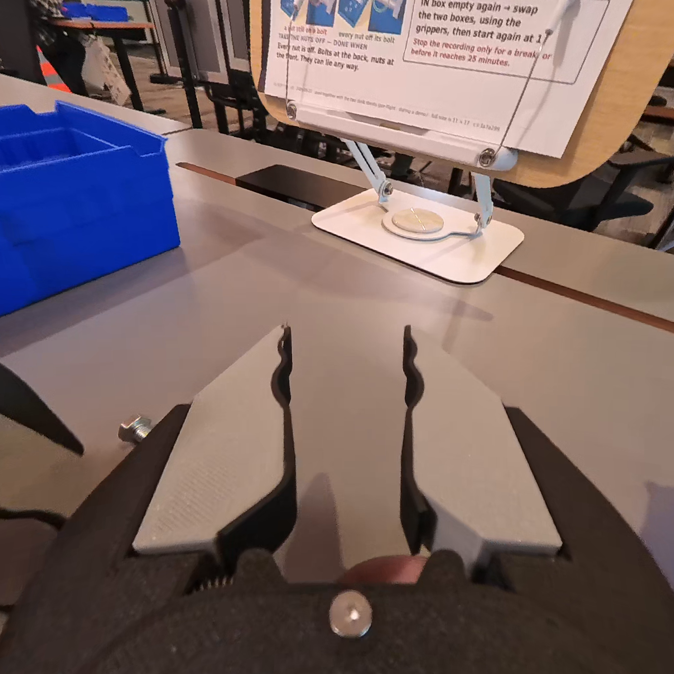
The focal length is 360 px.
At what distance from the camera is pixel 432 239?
0.425m

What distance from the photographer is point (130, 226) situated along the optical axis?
35.6 cm

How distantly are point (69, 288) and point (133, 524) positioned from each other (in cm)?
35.5

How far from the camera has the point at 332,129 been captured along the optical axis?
0.337 meters

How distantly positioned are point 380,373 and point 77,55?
4937mm

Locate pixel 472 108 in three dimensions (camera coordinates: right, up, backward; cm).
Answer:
(9.9, 16.3, -27.6)

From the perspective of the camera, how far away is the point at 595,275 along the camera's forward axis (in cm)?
38.4

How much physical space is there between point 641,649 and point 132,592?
0.240 feet

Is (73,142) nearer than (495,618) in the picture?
No

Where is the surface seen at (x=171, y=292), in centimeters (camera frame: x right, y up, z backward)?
(-15.0, 3.8, -34.3)

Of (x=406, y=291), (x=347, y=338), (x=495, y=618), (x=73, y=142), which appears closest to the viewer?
(x=495, y=618)

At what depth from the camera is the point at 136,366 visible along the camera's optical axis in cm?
27.2

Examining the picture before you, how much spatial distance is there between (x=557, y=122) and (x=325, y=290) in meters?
0.212

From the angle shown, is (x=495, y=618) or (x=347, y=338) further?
(x=347, y=338)

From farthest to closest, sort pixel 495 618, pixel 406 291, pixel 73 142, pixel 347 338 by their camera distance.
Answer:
pixel 73 142 → pixel 406 291 → pixel 347 338 → pixel 495 618

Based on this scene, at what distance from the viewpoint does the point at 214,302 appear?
0.334 m

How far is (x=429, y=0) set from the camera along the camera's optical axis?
273 millimetres

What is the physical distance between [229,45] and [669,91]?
2138 mm

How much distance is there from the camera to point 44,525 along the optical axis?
0.184 metres

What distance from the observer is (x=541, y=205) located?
139.2 cm

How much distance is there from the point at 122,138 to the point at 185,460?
0.431 meters

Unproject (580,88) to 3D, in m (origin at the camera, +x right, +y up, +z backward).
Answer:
(0.154, 0.155, -0.237)
